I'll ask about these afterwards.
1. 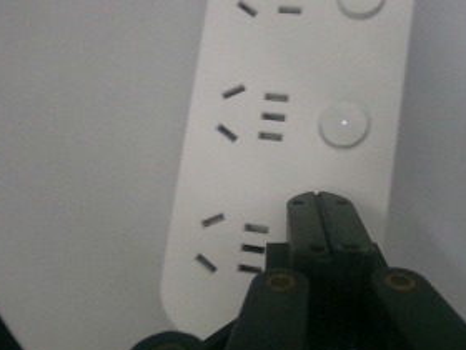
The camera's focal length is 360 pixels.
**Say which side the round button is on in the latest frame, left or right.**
Right

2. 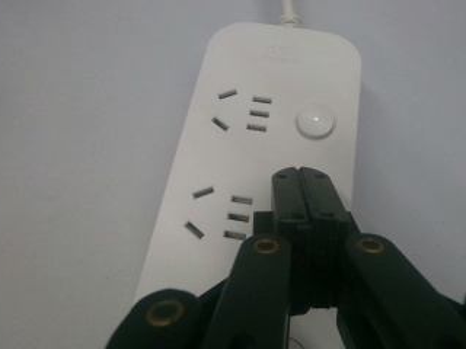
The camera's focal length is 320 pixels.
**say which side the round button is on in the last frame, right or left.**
Right

